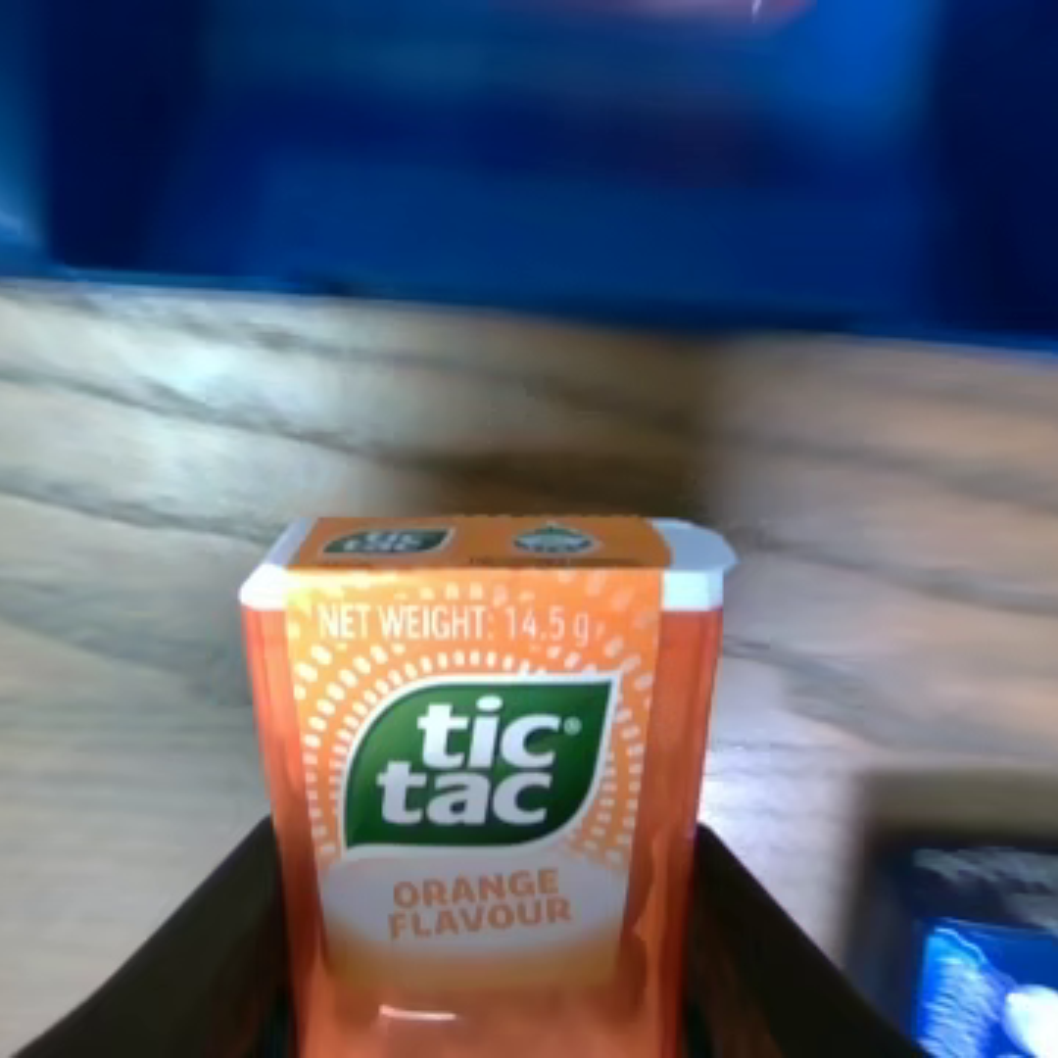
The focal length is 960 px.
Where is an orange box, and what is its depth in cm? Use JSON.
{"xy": [483, 648], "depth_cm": 6.9}
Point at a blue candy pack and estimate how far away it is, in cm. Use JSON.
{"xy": [1038, 950], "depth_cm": 11.4}
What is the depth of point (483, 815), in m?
0.072
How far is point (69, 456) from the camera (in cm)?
11.9
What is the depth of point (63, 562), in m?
0.122
